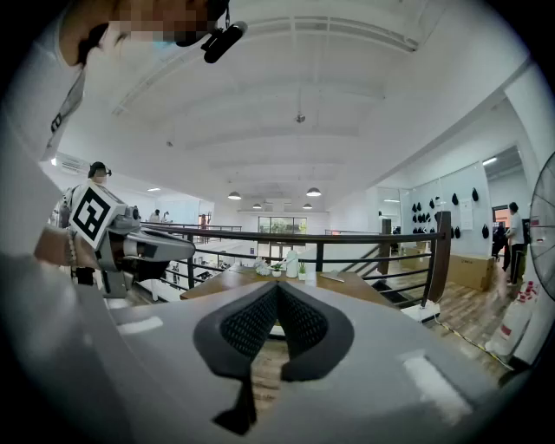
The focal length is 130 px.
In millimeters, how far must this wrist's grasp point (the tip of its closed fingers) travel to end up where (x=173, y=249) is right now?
150

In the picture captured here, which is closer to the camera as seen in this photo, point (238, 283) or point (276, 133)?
point (238, 283)

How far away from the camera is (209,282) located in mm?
703

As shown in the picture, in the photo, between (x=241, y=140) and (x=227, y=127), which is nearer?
(x=227, y=127)

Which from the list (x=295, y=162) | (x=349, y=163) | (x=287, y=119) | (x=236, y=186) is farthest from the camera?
(x=236, y=186)

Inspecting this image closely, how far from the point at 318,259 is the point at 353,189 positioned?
339.2cm

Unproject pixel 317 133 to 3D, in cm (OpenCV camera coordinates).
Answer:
(107.3, -225.1, 305.5)

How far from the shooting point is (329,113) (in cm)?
235.4

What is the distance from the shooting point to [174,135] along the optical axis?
2845 mm

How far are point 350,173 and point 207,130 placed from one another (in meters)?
4.343

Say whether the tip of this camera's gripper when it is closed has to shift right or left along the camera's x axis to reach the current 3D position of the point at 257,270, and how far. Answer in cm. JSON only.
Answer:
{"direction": "left", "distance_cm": 13.5}

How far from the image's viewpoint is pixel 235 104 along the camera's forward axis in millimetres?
2207

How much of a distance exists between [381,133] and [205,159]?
5252 mm

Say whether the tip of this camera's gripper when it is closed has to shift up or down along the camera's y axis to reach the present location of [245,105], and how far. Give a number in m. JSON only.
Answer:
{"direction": "up", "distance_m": 2.442}

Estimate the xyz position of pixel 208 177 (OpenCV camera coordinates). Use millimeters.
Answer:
(-2904, -1737, 5101)

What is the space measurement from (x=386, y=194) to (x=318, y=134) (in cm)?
275.4

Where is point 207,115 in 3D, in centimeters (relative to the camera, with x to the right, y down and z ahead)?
(-162.4, -240.1, 241.7)

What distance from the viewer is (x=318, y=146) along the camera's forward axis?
3.605 meters

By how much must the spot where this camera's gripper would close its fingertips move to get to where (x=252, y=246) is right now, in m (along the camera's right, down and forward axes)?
(-1.461, 1.659, 7.672)

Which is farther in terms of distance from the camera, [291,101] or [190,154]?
[190,154]

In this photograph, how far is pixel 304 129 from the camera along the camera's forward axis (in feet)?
9.777

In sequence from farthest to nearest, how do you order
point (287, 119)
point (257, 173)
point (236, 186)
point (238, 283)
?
point (236, 186), point (257, 173), point (287, 119), point (238, 283)

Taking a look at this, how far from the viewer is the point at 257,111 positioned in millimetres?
2434

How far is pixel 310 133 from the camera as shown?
3122mm

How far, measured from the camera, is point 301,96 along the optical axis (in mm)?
2008

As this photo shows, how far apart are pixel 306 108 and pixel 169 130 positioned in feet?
11.663

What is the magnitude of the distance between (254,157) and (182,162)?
2.649 metres
